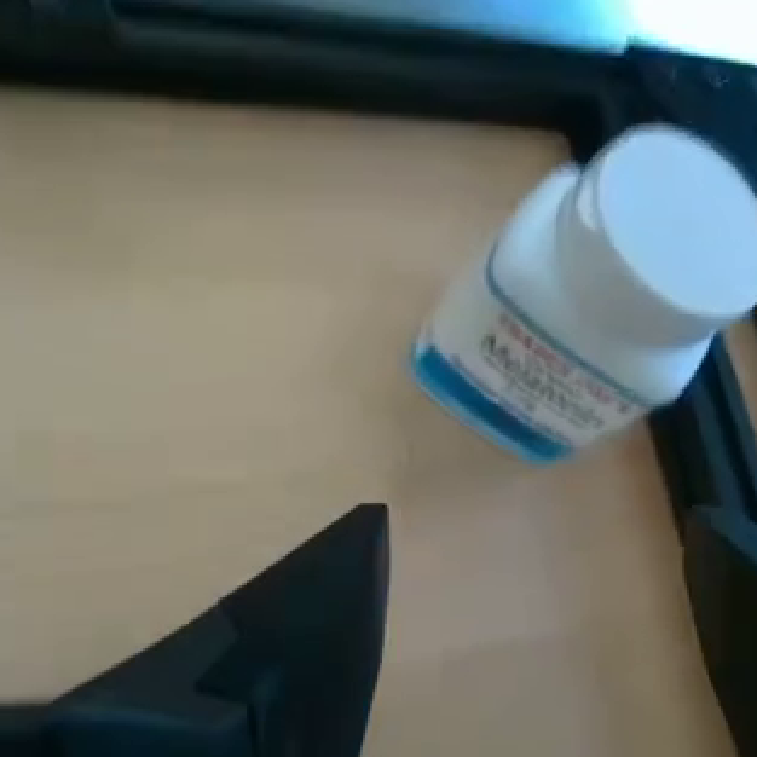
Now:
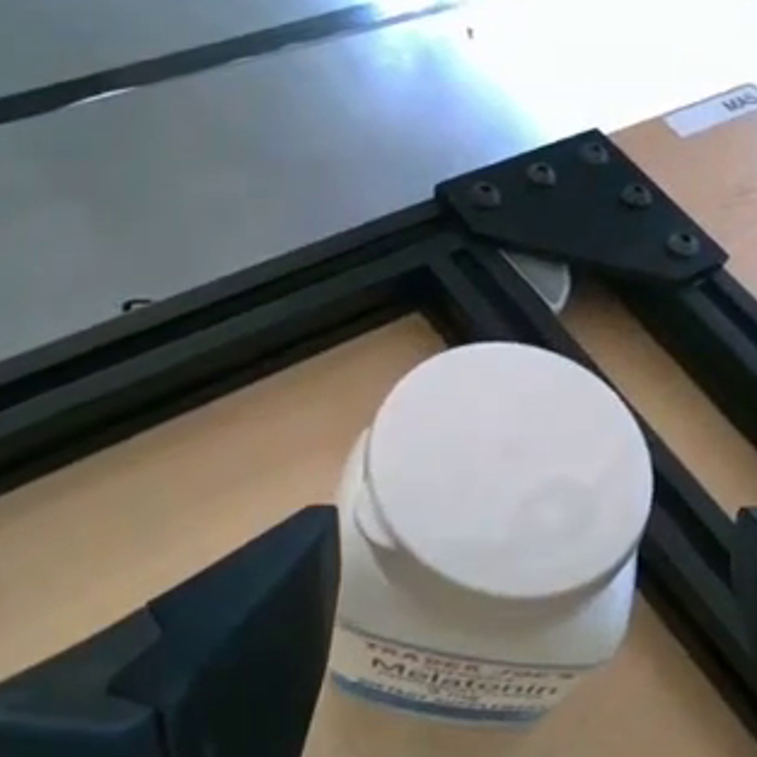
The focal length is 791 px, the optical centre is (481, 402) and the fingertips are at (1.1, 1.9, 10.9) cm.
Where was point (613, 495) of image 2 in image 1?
[743, 281]
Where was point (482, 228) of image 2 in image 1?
[654, 93]
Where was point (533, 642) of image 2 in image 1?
[627, 360]
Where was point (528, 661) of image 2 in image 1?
[612, 376]
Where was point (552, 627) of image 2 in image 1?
[656, 350]
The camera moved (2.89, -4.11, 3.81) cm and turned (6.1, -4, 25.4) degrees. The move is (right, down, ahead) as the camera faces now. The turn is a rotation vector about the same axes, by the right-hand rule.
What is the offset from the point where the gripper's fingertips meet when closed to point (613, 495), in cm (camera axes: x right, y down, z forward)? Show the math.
In image 1: (743, 281)
Lens distortion: small
Corrected for the turn = (743, 281) rotated by (-6.1, 4, -25.4) degrees = (739, 249)
Shift in y = 249 − 495 = -246 px
Pixels from centre = 249 − 402 = -153 px
Depth = (focal length × move down − pixels from centre × move ahead) / shift = (791 × (-4.11) − (-153) × 3.81) / (-246) = (-3251.01 − (-582.93)) / (-246) = -2668.08 / (-246) = 10.8 cm
Right of the camera = (x − centre x) × depth / focal length = (613 − 481) × 10.8 / 791 = 1.8 cm
Down from the camera = (y − centre y) × depth / focal length = (495 − 402) × 10.8 / 791 = 1.3 cm
Offset = (right, down, depth) − fingertips = (1.8, 1.3, 10.8) − (1.1, 1.9, 10.9) = (0.7, -0.6, -0.1) cm
Between the fingers? yes
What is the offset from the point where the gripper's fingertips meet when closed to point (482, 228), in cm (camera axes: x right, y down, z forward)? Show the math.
In image 1: (654, 93)
Lens distortion: small
Corrected for the turn = (654, 93) rotated by (-6.1, 4, -25.4) degrees = (575, 127)
Shift in y = 127 − 228 = -101 px
Pixels from centre = 127 − 402 = -275 px
Depth = (focal length × move down − pixels from centre × move ahead) / shift = (791 × (-4.11) − (-275) × 3.81) / (-101) = (-3251.01 − (-1047.75)) / (-101) = -2203.26 / (-101) = 21.8 cm
Right of the camera = (x − centre x) × depth / focal length = (482 − 481) × 21.8 / 791 = 0.0 cm
Down from the camera = (y − centre y) × depth / focal length = (228 − 402) × 21.8 / 791 = -4.8 cm
Offset = (right, down, depth) − fingertips = (0.0, -4.8, 21.8) − (1.1, 1.9, 10.9) = (-1.1, -6.7, 10.9) cm
Between the fingers? no
